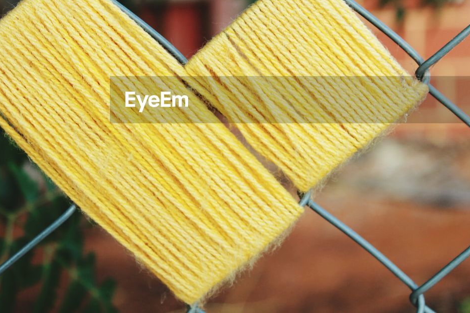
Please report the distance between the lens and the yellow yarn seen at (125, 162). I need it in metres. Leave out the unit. 0.244
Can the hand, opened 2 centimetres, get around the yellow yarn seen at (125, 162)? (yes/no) No
